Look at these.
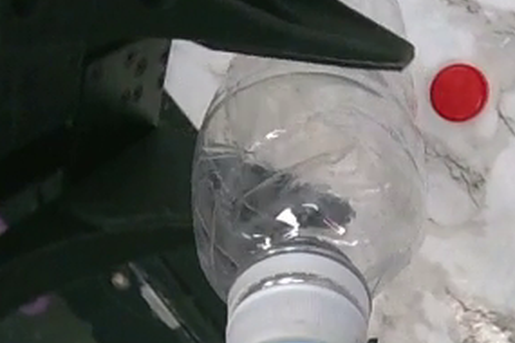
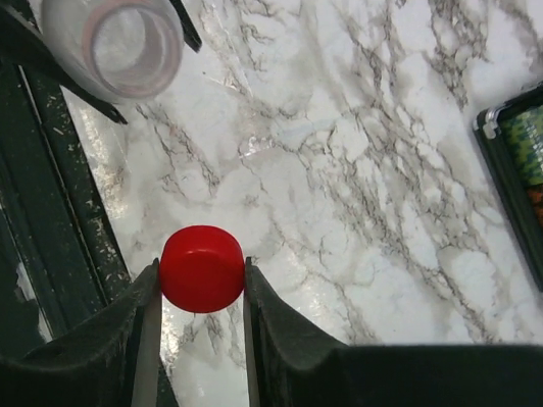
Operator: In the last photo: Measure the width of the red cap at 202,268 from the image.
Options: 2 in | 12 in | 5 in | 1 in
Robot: 1 in
